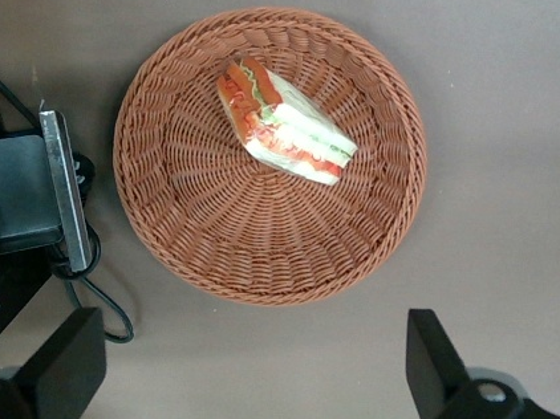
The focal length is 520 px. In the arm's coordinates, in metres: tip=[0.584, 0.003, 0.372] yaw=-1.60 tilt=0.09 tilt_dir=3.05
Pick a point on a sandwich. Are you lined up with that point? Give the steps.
Sandwich: at (278, 123)
Going straight down, the gripper lands at: (282, 139)
Error right in the image ≈ -0.002 m
Error up in the image ≈ 0.014 m
Image right, in the arm's axes = (cos(yaw), sin(yaw)) = (cos(-1.60), sin(-1.60)) = (-0.029, -1.000)
Image up, in the arm's axes = (-sin(yaw), cos(yaw)) = (1.000, -0.029)
Move = error right · image right + error up · image up = -0.002 · (-0.029, -1.000) + 0.014 · (1.000, -0.029) = (0.014, 0.002) m
Goal = tip + move = (0.584, 0.003) + (0.014, 0.002) = (0.598, 0.005) m
Length of the move = √(0.014² + 0.002²) = 0.014 m
Lined up (within 0.02 m)? 0.014 < 0.02, so yes
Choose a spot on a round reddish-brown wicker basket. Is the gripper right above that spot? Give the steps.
Round reddish-brown wicker basket: at (255, 234)
Going straight down, the gripper lands at: (282, 139)
Error right in the image ≈ -0.033 m
Error up in the image ≈ -0.128 m
Image right, in the arm's axes = (cos(yaw), sin(yaw)) = (cos(-1.60), sin(-1.60)) = (-0.029, -1.000)
Image up, in the arm's axes = (-sin(yaw), cos(yaw)) = (1.000, -0.029)
Move = error right · image right + error up · image up = -0.033 · (-0.029, -1.000) + (-0.128) · (1.000, -0.029) = (-0.127, 0.037) m
Goal = tip + move = (0.584, 0.003) + (-0.127, 0.037) = (0.457, 0.040) m
Length of the move = √((-0.127)² + 0.037²) = 0.132 m
Lined up (within 0.02 m)? 0.132 ≥ 0.02, so no
